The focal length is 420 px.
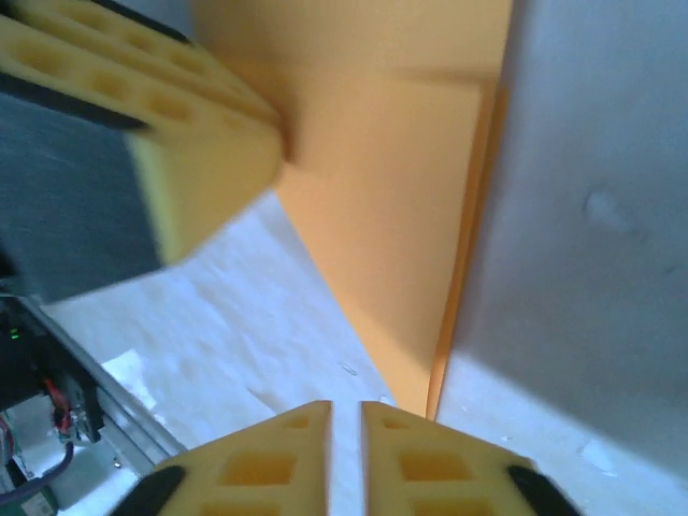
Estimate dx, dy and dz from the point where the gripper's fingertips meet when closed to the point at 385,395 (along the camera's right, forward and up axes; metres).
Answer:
(0.012, 0.034, -0.005)

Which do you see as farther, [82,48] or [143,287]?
[143,287]

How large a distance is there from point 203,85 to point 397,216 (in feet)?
0.19

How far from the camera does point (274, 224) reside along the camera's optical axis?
0.13m

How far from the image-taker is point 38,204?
0.08 metres

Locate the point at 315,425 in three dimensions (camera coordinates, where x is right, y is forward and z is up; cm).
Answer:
(-0.5, 7.7, -3.0)

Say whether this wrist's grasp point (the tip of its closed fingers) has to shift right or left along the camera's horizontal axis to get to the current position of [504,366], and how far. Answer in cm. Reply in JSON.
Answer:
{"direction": "right", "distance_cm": 3.7}

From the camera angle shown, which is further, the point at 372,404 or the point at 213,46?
the point at 213,46

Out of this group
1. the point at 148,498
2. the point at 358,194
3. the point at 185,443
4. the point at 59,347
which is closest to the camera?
the point at 148,498

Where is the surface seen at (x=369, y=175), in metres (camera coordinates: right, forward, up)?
(0.006, 0.105, 0.022)

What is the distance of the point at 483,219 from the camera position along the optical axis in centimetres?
9.1

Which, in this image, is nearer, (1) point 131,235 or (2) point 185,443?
(1) point 131,235

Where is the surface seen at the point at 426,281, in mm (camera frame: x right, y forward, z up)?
(20, 104, -5)

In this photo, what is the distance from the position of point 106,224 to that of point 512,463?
0.292 ft

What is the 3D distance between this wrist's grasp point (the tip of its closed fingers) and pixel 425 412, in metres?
0.03

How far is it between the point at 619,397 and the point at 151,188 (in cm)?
10.5

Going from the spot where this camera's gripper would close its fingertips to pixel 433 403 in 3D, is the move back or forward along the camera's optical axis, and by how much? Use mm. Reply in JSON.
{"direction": "forward", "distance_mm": 24}

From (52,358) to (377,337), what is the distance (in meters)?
0.33

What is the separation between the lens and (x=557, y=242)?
0.08 metres

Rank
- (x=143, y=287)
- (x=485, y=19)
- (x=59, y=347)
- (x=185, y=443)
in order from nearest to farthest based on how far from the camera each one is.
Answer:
(x=485, y=19), (x=143, y=287), (x=185, y=443), (x=59, y=347)

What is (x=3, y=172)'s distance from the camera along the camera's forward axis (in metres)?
0.08

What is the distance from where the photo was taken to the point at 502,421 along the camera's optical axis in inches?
4.13

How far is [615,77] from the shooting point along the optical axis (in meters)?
0.07

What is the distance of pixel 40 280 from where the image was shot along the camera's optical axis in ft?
0.32

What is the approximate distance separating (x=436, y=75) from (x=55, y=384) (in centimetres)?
40.4

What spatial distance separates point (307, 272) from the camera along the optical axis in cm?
13.1
